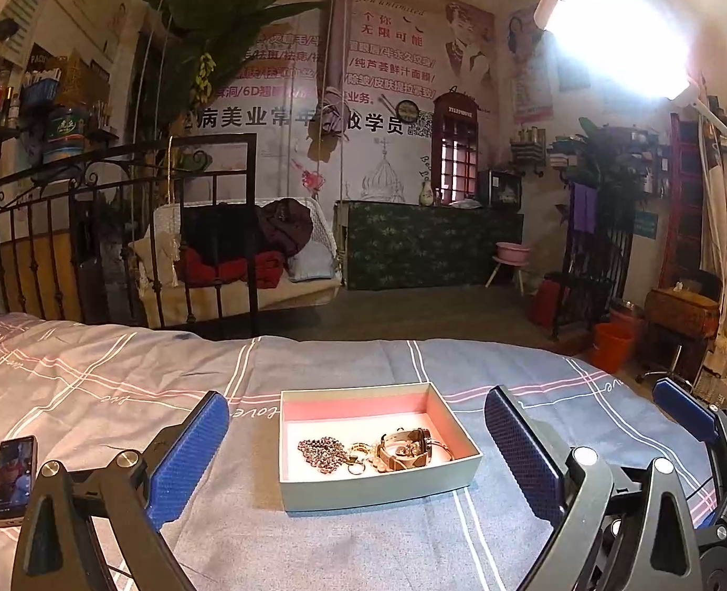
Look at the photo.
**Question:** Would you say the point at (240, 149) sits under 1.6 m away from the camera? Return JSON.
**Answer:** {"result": false}

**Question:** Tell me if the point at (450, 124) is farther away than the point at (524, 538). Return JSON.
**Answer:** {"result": true}

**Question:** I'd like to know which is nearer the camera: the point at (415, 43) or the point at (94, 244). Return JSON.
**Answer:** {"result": "point at (94, 244)"}

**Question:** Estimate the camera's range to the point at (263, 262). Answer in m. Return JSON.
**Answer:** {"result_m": 1.62}

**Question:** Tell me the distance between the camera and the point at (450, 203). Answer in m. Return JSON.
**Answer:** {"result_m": 3.09}

